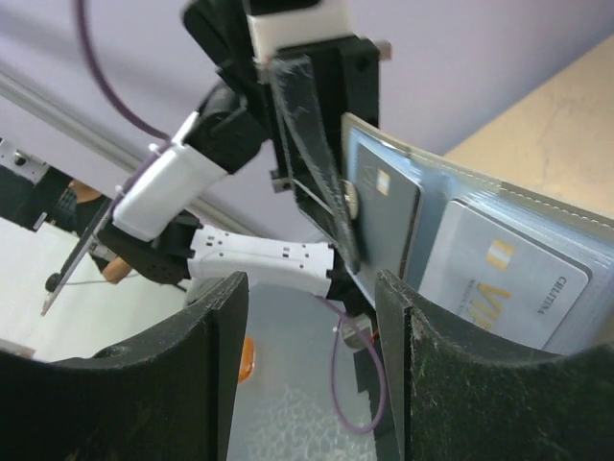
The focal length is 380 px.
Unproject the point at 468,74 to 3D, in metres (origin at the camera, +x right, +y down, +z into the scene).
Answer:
(0.259, -0.268, 0.622)

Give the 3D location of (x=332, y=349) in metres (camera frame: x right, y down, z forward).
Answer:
(0.033, 0.198, 0.658)

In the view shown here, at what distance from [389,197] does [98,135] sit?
682 mm

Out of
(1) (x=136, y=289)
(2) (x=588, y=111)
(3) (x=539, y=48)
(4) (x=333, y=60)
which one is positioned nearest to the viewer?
(4) (x=333, y=60)

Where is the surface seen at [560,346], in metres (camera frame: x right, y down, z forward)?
(0.079, 0.035, 0.119)

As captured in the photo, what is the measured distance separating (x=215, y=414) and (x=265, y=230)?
0.80 m

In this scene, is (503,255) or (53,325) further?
(53,325)

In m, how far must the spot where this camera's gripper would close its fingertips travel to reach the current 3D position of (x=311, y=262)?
0.37

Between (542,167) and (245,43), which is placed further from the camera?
(542,167)

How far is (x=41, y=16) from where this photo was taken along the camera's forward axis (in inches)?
21.46

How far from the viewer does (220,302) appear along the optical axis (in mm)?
107

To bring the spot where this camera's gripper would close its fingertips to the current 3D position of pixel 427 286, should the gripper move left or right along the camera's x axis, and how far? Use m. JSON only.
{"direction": "right", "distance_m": 0.053}

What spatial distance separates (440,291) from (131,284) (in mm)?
3059

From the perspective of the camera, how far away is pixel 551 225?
0.373 ft

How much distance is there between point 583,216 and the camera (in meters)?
0.10

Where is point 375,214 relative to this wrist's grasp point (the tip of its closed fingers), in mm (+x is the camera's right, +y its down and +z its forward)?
(33, -27, 46)

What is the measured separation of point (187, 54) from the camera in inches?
22.99

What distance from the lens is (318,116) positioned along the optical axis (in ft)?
0.69

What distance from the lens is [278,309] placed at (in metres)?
0.84

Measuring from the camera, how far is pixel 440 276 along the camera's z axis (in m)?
0.16

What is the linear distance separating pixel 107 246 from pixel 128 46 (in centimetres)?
33.0

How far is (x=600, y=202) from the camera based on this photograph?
456 mm

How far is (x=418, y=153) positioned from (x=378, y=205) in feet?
0.13

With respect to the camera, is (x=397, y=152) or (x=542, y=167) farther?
(x=542, y=167)

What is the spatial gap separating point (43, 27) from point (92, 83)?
92 millimetres

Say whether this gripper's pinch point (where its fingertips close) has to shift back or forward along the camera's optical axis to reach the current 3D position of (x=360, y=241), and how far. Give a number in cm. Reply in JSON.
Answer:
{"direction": "forward", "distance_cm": 7.1}

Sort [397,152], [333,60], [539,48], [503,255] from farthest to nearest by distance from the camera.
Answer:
[539,48] → [333,60] → [397,152] → [503,255]
